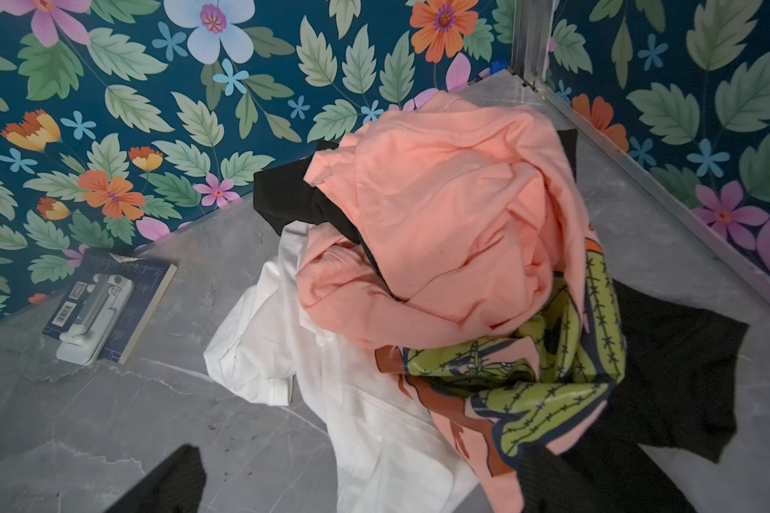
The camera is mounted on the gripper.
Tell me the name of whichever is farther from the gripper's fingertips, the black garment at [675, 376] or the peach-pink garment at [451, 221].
The black garment
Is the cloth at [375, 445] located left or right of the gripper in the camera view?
Right
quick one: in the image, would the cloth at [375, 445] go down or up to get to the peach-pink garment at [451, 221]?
Up
